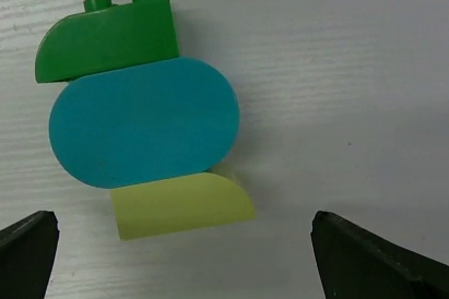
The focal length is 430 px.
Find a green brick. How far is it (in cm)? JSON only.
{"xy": [106, 37], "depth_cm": 13.4}
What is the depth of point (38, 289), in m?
0.134
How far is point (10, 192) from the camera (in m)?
0.177
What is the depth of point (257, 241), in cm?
17.8
